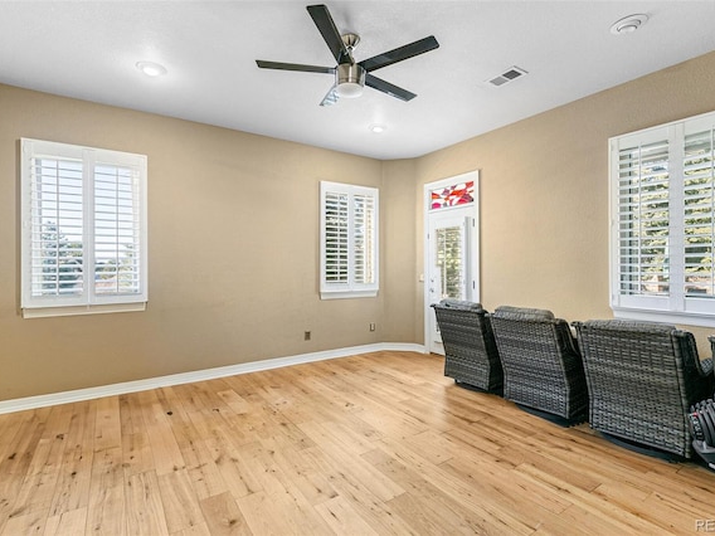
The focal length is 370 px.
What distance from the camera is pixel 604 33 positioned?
2.66 meters

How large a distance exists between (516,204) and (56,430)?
5.07m

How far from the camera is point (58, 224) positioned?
3.81 m

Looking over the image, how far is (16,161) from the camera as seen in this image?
12.1ft

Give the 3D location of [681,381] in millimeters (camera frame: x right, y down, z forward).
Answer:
(2110, 740, 2307)

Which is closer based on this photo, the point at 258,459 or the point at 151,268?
the point at 258,459

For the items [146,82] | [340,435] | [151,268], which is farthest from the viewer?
[151,268]

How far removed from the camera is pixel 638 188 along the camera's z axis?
330 cm

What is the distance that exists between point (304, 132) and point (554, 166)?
3.07 m

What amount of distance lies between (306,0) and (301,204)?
9.97ft

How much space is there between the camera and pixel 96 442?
9.71ft

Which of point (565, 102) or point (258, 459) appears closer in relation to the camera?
point (258, 459)

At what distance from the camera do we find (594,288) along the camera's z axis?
143 inches

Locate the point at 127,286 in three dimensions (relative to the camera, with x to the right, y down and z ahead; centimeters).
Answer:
(-248, 20, 414)

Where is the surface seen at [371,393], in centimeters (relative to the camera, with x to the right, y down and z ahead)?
(16, 134, 394)

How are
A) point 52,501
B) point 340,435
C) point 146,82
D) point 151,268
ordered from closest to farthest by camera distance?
point 52,501, point 340,435, point 146,82, point 151,268

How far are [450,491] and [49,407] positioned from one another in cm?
385

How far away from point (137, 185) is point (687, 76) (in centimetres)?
541

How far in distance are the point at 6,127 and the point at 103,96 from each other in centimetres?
88

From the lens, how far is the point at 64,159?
384 cm

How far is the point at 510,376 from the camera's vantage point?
350cm

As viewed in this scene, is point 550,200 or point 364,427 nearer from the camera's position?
point 364,427

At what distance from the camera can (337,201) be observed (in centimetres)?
560
